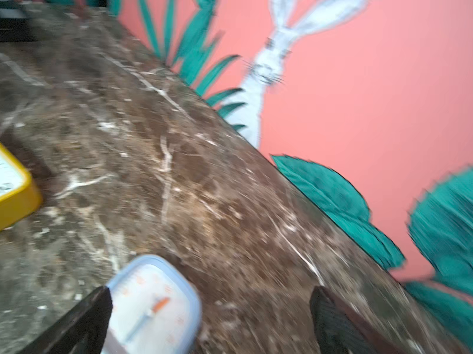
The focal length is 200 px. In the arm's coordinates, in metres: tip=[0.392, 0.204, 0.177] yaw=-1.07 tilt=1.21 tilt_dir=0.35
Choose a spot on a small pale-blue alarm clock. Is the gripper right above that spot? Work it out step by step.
Small pale-blue alarm clock: at (152, 306)
Going straight down, the gripper lands at: (162, 330)
Gap right in the picture ≈ -0.012 m
Gap up in the picture ≈ 0.017 m
Picture right, in the arm's axes = (cos(yaw), sin(yaw)) = (cos(-1.07), sin(-1.07)) = (0.480, -0.877)
Picture up, in the arm's axes = (-sin(yaw), cos(yaw)) = (0.877, 0.480)
Move = gap right · picture right + gap up · picture up = -0.012 · (0.480, -0.877) + 0.017 · (0.877, 0.480) = (0.009, 0.019) m
Goal = tip + move = (0.392, 0.204) + (0.009, 0.019) = (0.401, 0.223) m
Distance to move = √(0.009² + 0.019²) = 0.021 m
Lined up (within 0.02 m)? 0.021 ≥ 0.02, so no
